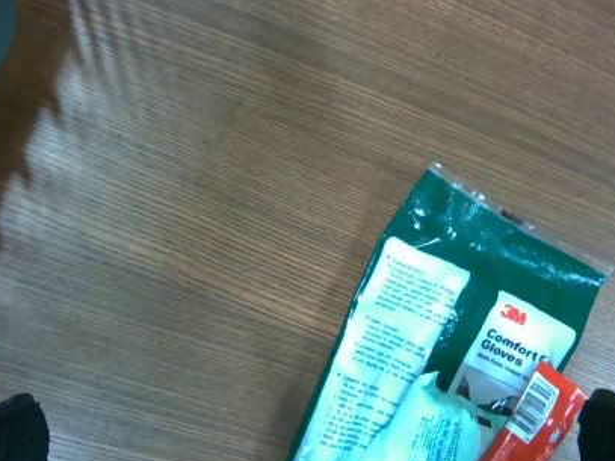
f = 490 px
camera depth of the green glove pack at pixel column 445, row 383 ... 26.6 cm.
point-to-point distance pixel column 386, row 34–pixel column 534, row 393 ... 20.9 cm.
pixel column 534, row 393-pixel column 386, row 34 closer to camera ... Pixel column 534, row 393.
distance camera to pixel column 20, row 263 ... 25.3 cm.
